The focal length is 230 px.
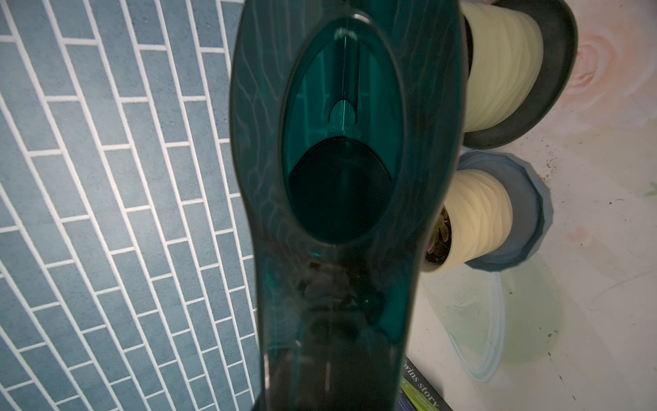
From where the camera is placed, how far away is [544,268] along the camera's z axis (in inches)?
9.62

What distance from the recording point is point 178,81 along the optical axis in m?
0.35

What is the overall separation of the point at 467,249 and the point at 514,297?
0.11 meters

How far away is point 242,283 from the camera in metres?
0.50

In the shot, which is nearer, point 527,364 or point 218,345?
point 527,364

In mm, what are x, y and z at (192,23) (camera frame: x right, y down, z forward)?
(-192, -276, 344)

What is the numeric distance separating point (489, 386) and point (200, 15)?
26.21 inches

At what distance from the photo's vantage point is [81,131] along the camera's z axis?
32.9cm

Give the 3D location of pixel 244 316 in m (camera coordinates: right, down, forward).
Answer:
(-0.175, 0.204, 0.522)

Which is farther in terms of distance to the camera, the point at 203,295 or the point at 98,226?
the point at 203,295

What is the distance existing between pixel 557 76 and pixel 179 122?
46.5 centimetres

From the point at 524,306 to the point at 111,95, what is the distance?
1.976ft

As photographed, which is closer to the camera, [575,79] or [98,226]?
[575,79]

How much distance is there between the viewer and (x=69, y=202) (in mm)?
351

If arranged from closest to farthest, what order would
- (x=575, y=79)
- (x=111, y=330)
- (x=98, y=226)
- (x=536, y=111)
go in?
(x=575, y=79)
(x=536, y=111)
(x=98, y=226)
(x=111, y=330)

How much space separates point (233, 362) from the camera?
54.8 cm

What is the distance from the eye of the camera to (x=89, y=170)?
34.6 cm

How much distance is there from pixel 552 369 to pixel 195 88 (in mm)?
584

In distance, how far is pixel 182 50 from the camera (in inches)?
13.63

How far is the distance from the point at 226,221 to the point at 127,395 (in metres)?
0.40

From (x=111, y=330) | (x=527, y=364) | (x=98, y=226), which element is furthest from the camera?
(x=111, y=330)

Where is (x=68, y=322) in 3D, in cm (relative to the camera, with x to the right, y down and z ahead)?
(-43.8, 16.5, 39.6)

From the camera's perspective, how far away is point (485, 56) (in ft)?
0.59
